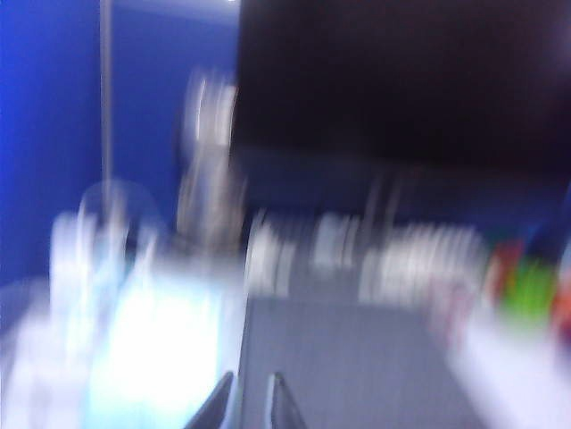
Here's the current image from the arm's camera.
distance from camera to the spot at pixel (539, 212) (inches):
29.3
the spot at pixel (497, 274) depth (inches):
29.4
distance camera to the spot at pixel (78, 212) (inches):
25.3
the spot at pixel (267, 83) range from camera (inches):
24.1
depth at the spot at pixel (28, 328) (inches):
19.1
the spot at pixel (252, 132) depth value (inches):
24.8
